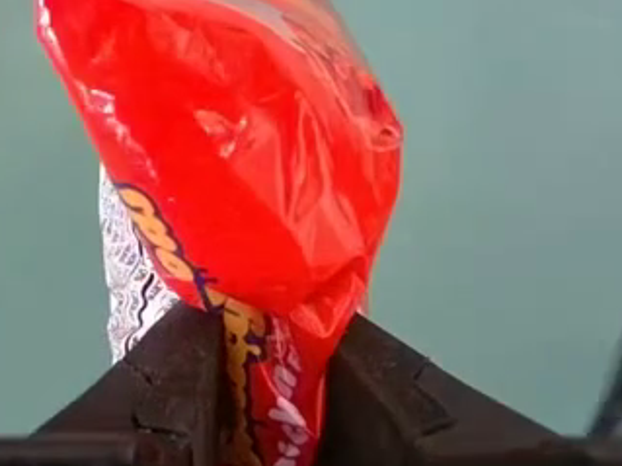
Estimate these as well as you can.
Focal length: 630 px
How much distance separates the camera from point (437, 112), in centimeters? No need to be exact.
Around 33 centimeters.
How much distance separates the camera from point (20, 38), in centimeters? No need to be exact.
Around 23 centimeters.
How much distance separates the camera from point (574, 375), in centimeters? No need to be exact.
Around 38 centimeters.
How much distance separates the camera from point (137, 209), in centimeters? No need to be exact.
Around 8 centimeters.
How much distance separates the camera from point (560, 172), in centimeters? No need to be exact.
Around 37 centimeters.
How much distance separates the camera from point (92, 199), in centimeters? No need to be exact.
Around 25 centimeters.
